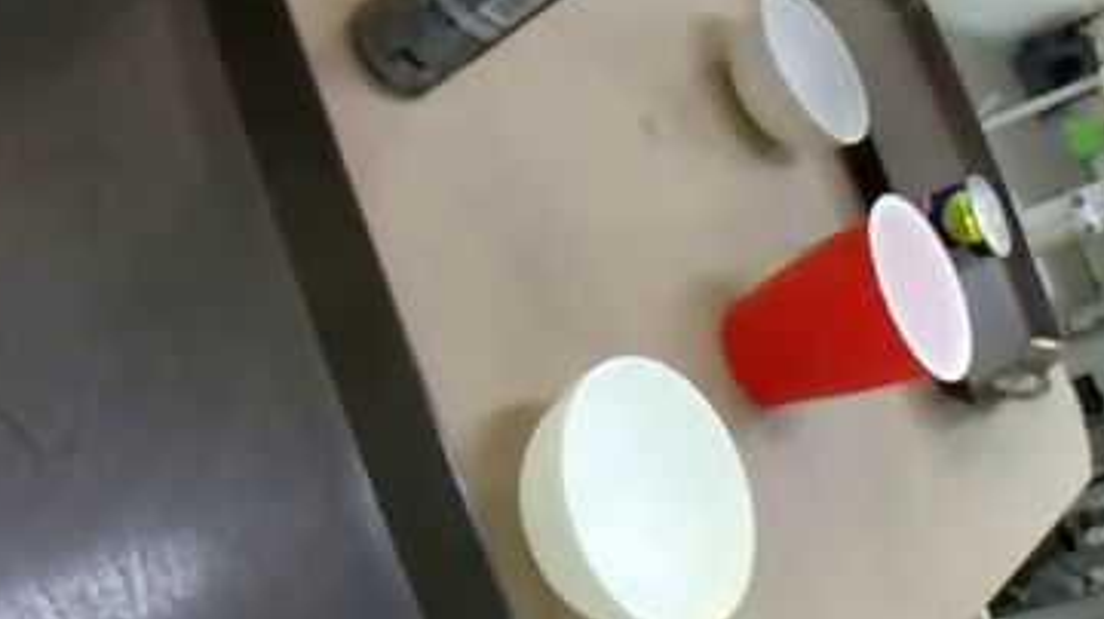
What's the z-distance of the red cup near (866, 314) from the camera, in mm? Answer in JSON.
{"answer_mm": 520}
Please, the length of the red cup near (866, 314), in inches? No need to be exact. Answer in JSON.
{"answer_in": 5}
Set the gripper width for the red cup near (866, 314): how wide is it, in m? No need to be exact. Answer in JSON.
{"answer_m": 0.08}
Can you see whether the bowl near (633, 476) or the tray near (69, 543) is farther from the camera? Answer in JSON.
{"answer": "bowl"}
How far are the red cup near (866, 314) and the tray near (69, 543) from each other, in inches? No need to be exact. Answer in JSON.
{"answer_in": 14}
